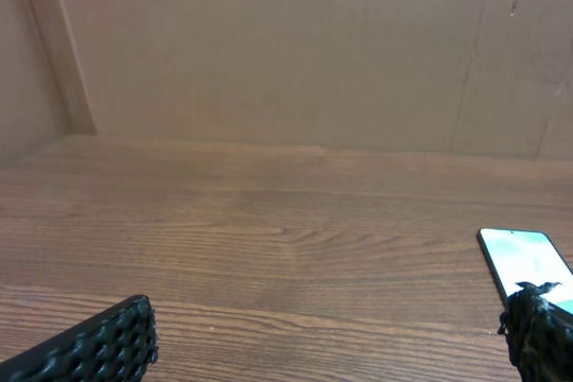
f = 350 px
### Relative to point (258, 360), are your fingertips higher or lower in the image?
Higher.

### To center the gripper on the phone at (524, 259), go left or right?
Right.

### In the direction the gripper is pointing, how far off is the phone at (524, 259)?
21.7 cm.

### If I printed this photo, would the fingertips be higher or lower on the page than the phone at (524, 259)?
Lower.

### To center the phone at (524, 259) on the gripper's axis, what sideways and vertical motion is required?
21.1 cm to the right / 14.7 cm down.

